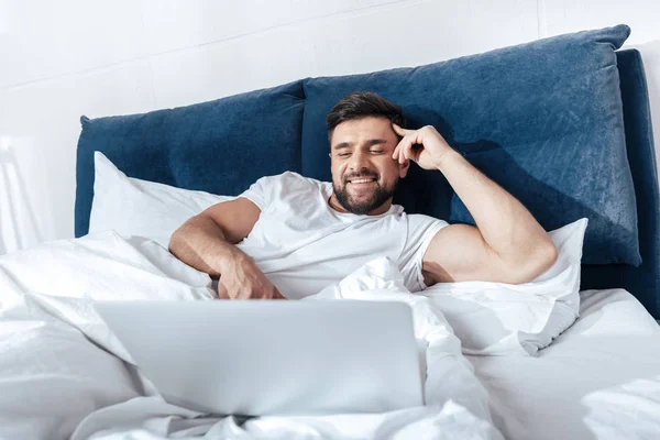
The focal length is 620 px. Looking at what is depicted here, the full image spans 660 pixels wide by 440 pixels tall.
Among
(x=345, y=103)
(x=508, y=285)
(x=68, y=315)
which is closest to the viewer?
(x=68, y=315)

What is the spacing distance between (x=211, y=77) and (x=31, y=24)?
0.91 m

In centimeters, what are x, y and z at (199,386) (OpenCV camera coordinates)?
(-18, 23, 84)

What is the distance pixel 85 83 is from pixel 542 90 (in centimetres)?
188

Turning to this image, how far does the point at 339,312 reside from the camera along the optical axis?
70cm

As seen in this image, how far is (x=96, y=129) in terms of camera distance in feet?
7.13

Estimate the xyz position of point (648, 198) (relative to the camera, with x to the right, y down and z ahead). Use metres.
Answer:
(0.82, -0.05, 1.58)

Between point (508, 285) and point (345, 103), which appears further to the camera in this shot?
point (345, 103)

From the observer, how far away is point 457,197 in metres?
1.66

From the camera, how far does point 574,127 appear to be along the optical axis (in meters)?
1.52

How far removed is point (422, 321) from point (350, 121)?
2.46 feet

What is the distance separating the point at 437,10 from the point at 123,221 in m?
1.20

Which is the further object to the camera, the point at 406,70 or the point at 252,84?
the point at 252,84

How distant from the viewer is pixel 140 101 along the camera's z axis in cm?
248

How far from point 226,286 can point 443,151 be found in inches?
25.1

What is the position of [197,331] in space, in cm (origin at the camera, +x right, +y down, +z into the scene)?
(-16, 14, 76)

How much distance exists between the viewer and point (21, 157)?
8.91ft

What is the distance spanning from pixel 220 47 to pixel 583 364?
5.70ft

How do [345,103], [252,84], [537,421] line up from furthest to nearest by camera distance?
[252,84]
[345,103]
[537,421]

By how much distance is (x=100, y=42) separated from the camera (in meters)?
2.52

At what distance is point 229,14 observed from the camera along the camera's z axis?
228cm

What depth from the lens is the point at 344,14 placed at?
6.93 feet

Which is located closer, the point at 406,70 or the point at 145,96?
the point at 406,70
